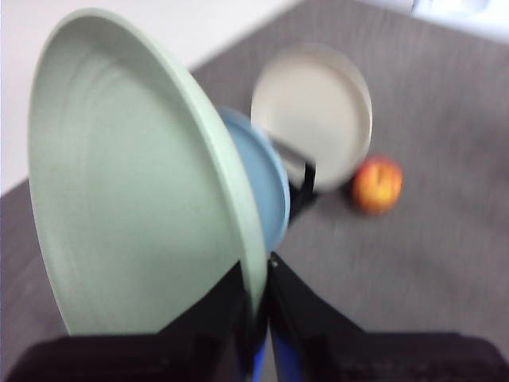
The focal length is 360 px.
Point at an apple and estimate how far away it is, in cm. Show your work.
Location: (378, 177)
Endpoints: (354, 177), (399, 192)
Size in the image = sqrt((399 - 354)^2 + (192 - 177)^2) = 47 px
Real size ≈ 6.2 cm
Depth = focal length * real size / size in the image = 360 * 6.2 / 47 = 47.5 cm
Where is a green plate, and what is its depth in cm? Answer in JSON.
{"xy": [145, 212], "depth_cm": 17.8}
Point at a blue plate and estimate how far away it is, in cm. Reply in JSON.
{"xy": [262, 163], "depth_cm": 40.8}
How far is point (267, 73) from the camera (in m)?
0.530
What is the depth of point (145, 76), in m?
0.157
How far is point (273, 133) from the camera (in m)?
0.564
